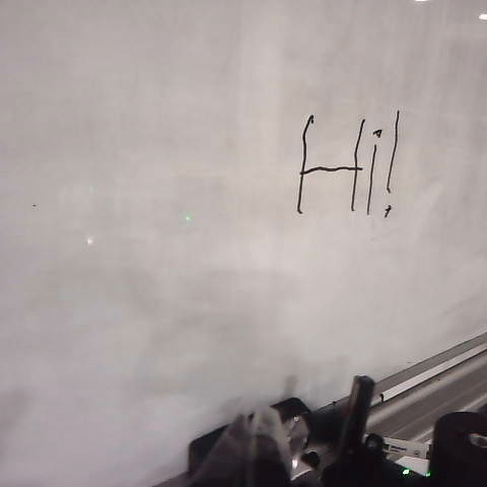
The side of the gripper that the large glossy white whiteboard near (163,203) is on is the left.
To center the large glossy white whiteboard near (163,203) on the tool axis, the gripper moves 0.088 m left and 0.058 m down.
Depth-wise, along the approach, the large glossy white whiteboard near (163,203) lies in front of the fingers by 0.245 m.
